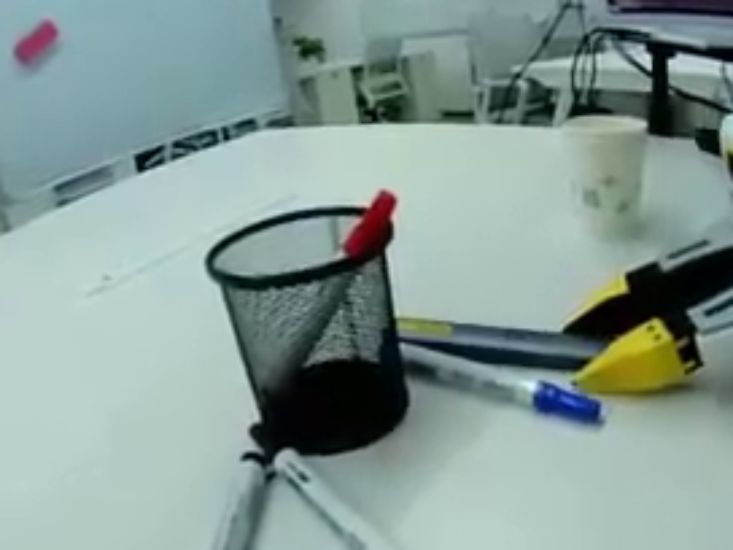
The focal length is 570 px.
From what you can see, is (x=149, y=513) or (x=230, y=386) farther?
(x=230, y=386)

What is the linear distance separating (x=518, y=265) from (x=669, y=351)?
7.41 inches

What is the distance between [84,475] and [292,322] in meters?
0.161

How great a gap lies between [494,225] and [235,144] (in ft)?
2.838

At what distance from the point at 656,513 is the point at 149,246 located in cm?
59.6

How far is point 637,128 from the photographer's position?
16.14 inches

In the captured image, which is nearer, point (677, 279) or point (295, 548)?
point (295, 548)

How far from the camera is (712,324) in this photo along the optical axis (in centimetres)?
23.4

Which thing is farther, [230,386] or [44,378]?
[44,378]

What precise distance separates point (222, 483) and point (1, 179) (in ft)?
3.970

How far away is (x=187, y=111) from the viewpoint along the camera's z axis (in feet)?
4.706

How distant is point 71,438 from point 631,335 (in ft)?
1.084

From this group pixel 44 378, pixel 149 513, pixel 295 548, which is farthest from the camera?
pixel 44 378

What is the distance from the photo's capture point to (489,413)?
10.85 inches

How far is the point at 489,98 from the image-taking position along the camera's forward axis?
260.0 cm

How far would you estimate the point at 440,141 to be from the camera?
0.889 metres

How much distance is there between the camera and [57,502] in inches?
10.09

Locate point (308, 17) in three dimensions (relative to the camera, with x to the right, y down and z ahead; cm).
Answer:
(-67.7, -294.7, 599.7)

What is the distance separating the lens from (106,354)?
40.7 cm

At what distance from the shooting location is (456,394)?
0.295 meters

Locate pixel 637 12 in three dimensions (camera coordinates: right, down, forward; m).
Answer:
(0.448, -0.458, 0.812)

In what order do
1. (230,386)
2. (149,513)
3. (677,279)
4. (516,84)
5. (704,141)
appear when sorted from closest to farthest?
1. (149,513)
2. (677,279)
3. (230,386)
4. (704,141)
5. (516,84)

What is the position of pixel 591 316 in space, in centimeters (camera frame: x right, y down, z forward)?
(12.9, 2.2, 30.9)
